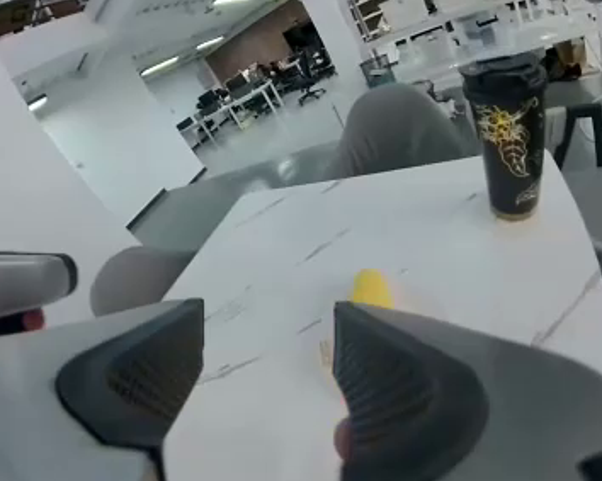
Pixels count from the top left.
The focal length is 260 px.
**Report the depth difference of the spot at (230, 361) with respect to the corn cob at (373, 289). Use mm. A rough figure will do.**
55 mm

**How far is the spot at (147, 232) from where the picture was taken (mm)? A rough figure will do.**
3398 mm

**what depth is the spot at (444, 274) at
Use mm. A rough figure will do.**
309 mm

**Which of these two is further from the camera: the spot at (453, 187), the spot at (114, 0)?**
the spot at (114, 0)

**distance camera the spot at (199, 398)
Use mm. A rough figure will do.**
329 mm

**I'd like the distance from the camera to the spot at (494, 128). Use mm. A rough figure will do.**
220 mm

